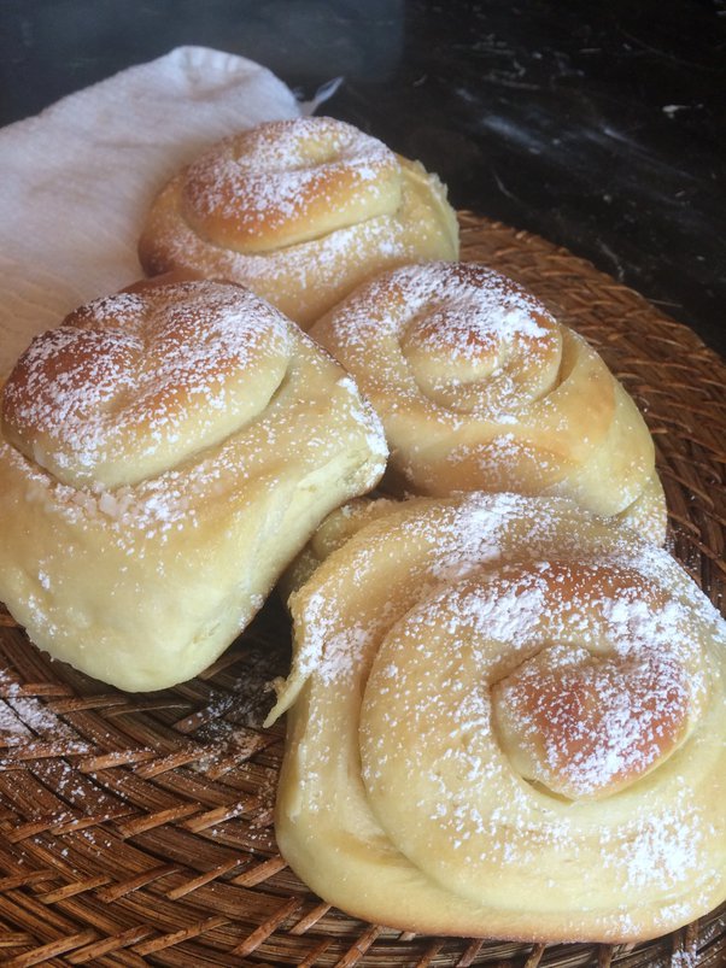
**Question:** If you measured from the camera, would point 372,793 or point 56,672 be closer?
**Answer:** point 372,793

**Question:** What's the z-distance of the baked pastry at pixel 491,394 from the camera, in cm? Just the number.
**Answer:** 35.8

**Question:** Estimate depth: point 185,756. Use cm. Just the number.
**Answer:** 33.4

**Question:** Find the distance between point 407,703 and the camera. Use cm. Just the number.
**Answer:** 30.5

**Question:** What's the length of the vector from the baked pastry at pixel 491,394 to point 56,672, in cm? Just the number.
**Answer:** 12.9

